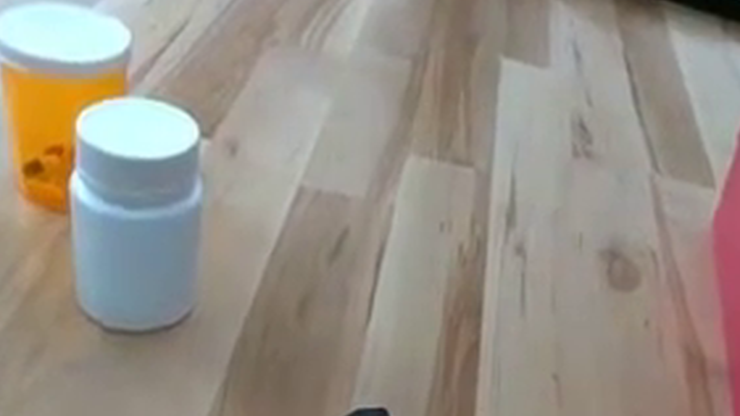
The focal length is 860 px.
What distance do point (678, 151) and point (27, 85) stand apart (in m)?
0.347

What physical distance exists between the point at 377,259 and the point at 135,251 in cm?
10.8

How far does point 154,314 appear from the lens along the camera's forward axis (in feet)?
1.015

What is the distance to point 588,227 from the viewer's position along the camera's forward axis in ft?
1.362

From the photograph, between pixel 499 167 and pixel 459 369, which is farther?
pixel 499 167

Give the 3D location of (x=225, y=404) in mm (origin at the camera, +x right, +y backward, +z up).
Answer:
(-47, -291, -66)

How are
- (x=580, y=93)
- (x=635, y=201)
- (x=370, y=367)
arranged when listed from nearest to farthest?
(x=370, y=367) < (x=635, y=201) < (x=580, y=93)

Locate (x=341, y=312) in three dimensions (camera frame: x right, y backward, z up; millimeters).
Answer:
(-10, -337, -41)

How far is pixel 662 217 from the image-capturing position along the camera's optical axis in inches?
17.10

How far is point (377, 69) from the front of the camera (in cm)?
51.0

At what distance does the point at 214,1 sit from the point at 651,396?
0.353 metres

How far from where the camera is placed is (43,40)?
33.0 cm

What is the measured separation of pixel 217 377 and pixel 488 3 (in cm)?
40.7

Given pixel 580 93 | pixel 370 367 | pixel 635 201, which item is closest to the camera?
pixel 370 367

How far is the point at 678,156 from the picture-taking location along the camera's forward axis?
1.618ft

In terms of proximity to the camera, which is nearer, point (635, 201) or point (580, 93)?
point (635, 201)

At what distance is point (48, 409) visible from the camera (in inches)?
11.04

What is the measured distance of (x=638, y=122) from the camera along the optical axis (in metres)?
0.519

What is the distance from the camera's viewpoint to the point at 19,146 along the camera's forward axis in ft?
1.153

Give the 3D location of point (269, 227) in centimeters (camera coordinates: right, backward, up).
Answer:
(-4.0, -37.3, -0.9)

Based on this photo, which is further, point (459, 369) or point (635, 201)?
point (635, 201)

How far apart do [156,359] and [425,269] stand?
0.383 ft
